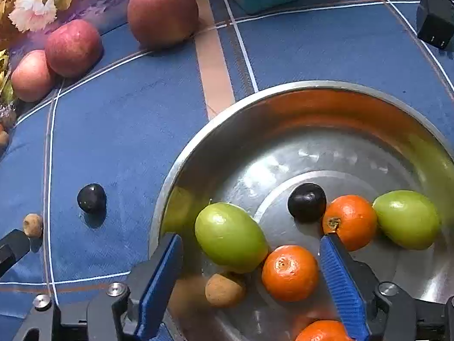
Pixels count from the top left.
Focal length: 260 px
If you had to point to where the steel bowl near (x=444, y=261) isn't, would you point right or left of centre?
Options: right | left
left
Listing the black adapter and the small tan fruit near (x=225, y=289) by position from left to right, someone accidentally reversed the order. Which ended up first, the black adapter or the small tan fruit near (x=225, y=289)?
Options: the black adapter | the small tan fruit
the black adapter
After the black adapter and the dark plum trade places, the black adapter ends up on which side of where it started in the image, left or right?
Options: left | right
left
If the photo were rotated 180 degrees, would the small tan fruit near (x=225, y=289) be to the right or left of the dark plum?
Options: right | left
right
